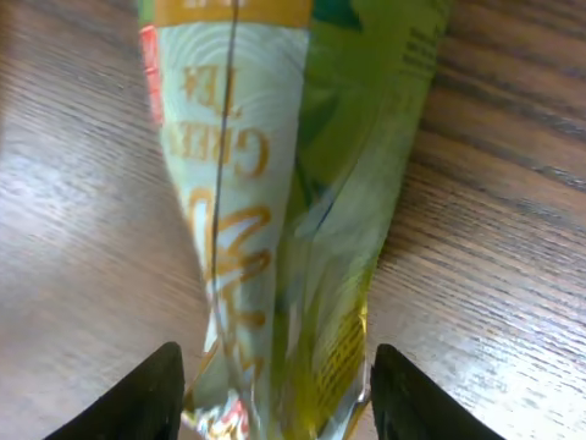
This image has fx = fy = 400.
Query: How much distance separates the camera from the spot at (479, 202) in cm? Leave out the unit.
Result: 10.1
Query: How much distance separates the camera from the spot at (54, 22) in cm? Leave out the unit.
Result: 12.1
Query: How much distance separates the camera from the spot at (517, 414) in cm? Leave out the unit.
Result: 11.6
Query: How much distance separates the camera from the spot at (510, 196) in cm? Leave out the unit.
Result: 9.8
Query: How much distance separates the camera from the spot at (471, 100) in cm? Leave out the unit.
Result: 9.4
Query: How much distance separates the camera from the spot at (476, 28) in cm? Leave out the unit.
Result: 9.0
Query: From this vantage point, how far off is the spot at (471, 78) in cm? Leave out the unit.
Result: 9.3
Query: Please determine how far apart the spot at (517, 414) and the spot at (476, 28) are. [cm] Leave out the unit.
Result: 10.5
